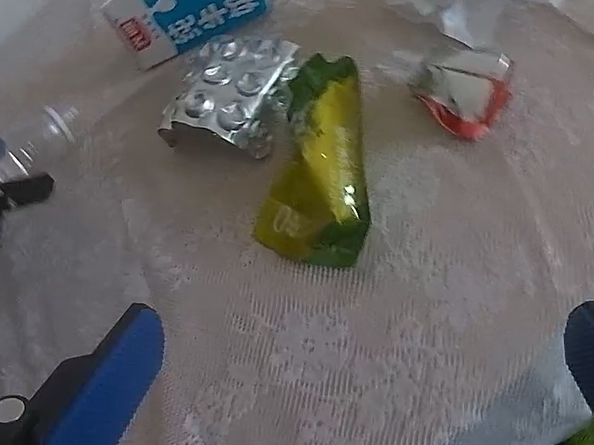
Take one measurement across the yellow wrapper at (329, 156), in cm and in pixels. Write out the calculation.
Physical span: about 10.6 cm
Endpoints: (303, 262), (353, 60)
Span in pixels = sqrt((353 - 303)^2 + (262 - 60)^2) = 208 px
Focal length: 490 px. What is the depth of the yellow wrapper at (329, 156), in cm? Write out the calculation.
Distance = focal length * physical span / span in pixels = 490 * 10.6 / 208 = 25.0 cm
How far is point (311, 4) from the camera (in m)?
0.334
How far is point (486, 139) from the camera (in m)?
0.249
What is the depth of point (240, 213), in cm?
25.8
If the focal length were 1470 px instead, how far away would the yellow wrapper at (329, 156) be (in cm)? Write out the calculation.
Distance = focal length * physical span / span in pixels = 1470 * 10.6 / 208 = 74.9 cm
